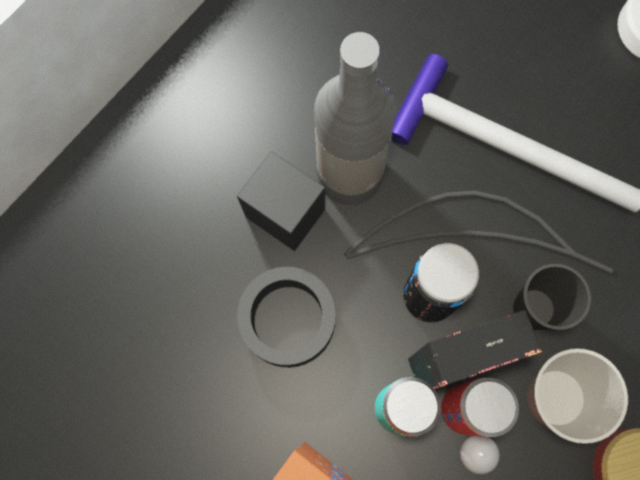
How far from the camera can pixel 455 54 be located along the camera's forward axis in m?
0.91

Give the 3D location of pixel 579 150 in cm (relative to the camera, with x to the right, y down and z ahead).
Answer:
(30.4, -10.5, 87.7)

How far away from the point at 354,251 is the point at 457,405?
22.4 cm

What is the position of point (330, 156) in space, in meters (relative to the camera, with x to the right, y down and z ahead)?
(0.010, -0.081, 0.727)

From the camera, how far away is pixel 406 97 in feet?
2.88

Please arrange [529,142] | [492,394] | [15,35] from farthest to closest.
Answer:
1. [529,142]
2. [15,35]
3. [492,394]

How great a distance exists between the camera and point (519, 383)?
0.81m

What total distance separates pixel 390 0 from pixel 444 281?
406 millimetres

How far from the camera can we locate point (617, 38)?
91.0cm

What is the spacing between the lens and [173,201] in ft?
2.85

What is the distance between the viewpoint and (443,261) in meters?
0.70

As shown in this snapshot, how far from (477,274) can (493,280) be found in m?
0.15

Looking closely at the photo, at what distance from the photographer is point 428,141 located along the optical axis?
2.893 feet

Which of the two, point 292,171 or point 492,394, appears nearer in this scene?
point 492,394

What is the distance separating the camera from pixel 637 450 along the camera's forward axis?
30.03 inches

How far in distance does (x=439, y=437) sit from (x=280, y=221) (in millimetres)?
288

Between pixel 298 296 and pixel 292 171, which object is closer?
pixel 292 171
